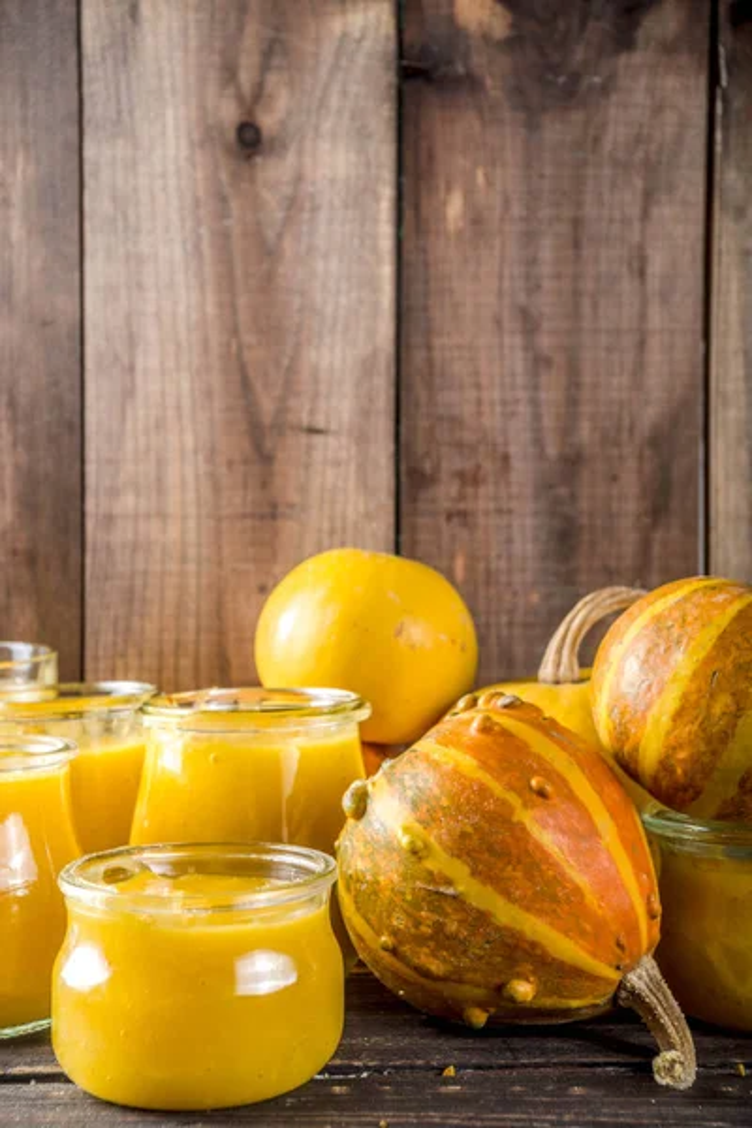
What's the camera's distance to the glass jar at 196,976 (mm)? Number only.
509

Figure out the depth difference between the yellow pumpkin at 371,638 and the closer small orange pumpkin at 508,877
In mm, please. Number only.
144

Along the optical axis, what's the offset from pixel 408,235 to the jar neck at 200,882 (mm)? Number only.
-249

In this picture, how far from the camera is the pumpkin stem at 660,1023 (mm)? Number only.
546

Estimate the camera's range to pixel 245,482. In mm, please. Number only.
797

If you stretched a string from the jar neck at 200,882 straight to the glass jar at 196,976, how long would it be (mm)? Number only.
41

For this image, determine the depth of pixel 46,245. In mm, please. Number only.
796

